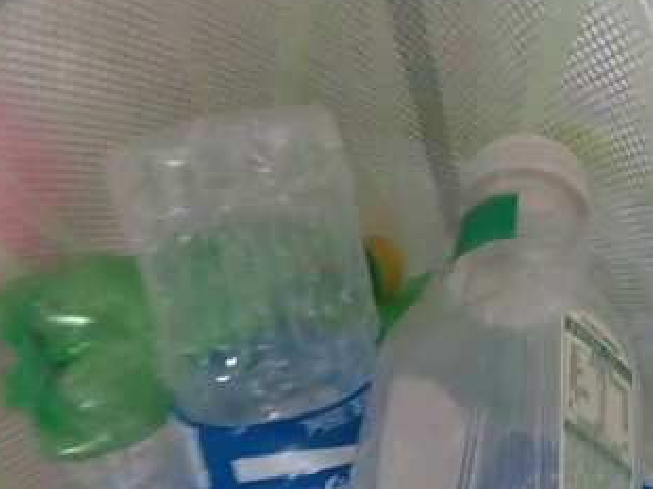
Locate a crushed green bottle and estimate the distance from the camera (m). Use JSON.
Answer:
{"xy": [76, 353], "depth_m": 0.245}

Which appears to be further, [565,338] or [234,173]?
[234,173]

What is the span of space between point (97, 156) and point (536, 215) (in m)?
0.131

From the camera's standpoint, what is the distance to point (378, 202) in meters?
0.316

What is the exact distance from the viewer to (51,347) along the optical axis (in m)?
0.247

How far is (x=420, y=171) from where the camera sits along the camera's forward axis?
0.973 feet

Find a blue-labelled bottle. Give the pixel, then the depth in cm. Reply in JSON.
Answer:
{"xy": [244, 326], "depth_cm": 21.5}

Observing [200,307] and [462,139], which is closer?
[200,307]

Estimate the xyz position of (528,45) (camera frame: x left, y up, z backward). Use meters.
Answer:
(-0.055, 0.055, -0.222)

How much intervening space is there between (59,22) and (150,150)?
1.68 inches

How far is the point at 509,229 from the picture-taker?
220 mm

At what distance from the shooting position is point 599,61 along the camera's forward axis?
0.682 feet

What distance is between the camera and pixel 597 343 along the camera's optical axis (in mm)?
194

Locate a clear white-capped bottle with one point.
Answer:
[473, 452]

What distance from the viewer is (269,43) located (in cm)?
24.5

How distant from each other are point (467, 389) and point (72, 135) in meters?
0.135

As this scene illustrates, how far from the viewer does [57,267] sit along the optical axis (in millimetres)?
264

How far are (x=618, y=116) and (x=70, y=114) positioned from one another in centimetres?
15.2

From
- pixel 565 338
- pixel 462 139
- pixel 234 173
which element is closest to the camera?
pixel 565 338

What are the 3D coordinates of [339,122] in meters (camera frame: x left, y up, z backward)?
(-0.005, 0.040, -0.274)
